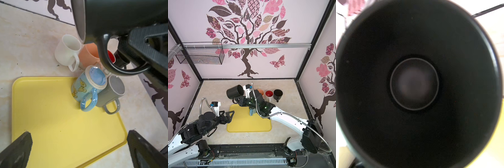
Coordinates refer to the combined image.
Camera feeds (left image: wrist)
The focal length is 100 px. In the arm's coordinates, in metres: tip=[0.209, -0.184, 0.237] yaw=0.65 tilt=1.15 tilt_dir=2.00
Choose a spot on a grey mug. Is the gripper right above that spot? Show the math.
Grey mug: pixel (110, 94)
Going straight down, the gripper lands at: (38, 152)
Error right in the image ≈ 0.181 m
Error up in the image ≈ 0.151 m
Image right, in the arm's axes = (cos(yaw), sin(yaw)) = (cos(0.65), sin(0.65)) = (0.796, 0.605)
Image up, in the arm's axes = (-sin(yaw), cos(yaw)) = (-0.605, 0.796)
Move = error right × image right + error up × image up = 0.181 × (0.796, 0.605) + 0.151 × (-0.605, 0.796) = (0.053, 0.230) m
New position = tip + move = (0.209, -0.184) + (0.053, 0.230) = (0.262, 0.046) m
Length of the move = √(0.053² + 0.230²) = 0.236 m
Lined up (within 0.02 m)? 0.236 ≥ 0.02, so no
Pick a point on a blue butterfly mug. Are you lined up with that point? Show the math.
Blue butterfly mug: pixel (83, 87)
Going straight down, the gripper lands at: (38, 152)
Error right in the image ≈ 0.088 m
Error up in the image ≈ 0.159 m
Image right, in the arm's axes = (cos(yaw), sin(yaw)) = (cos(0.65), sin(0.65)) = (0.796, 0.605)
Image up, in the arm's axes = (-sin(yaw), cos(yaw)) = (-0.605, 0.796)
Move = error right × image right + error up × image up = 0.088 × (0.796, 0.605) + 0.159 × (-0.605, 0.796) = (-0.026, 0.180) m
New position = tip + move = (0.209, -0.184) + (-0.026, 0.180) = (0.183, -0.004) m
Length of the move = √((-0.026)² + 0.180²) = 0.182 m
Lined up (within 0.02 m)? 0.182 ≥ 0.02, so no
